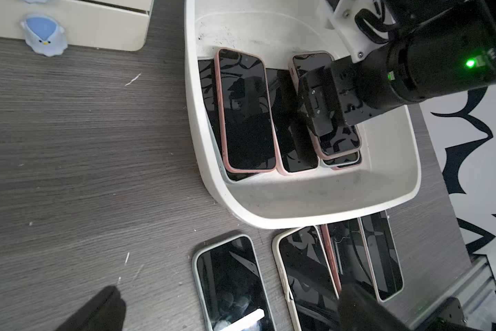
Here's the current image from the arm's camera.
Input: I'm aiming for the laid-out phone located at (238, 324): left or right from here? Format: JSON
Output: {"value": "right"}
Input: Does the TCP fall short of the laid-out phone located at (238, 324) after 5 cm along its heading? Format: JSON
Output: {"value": true}
